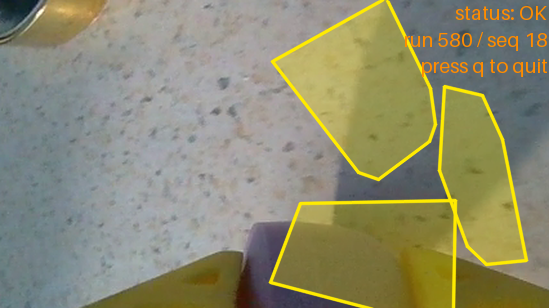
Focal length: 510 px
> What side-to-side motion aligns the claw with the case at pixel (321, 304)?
0.1 centimeters to the left
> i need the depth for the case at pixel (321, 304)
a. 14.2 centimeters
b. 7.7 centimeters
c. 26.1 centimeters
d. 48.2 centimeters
b
